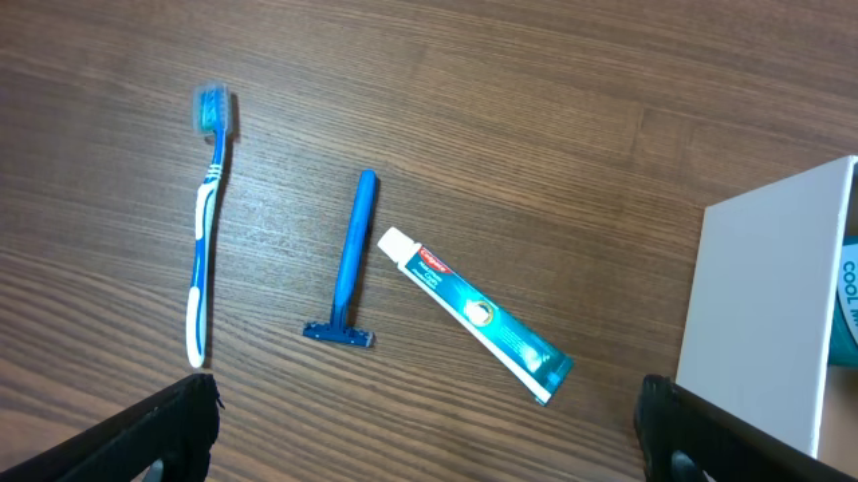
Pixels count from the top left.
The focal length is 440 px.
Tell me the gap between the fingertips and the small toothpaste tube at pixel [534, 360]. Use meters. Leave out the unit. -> 0.189
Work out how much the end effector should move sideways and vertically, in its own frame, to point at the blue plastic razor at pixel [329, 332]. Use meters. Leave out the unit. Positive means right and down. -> [-0.061, 0.095]
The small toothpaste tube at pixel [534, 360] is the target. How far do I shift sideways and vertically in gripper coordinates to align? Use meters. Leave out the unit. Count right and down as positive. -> [0.065, 0.112]
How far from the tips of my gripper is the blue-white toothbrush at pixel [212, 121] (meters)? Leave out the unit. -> 0.269
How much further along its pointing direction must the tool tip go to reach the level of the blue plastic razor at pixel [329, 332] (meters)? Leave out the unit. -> 0.144
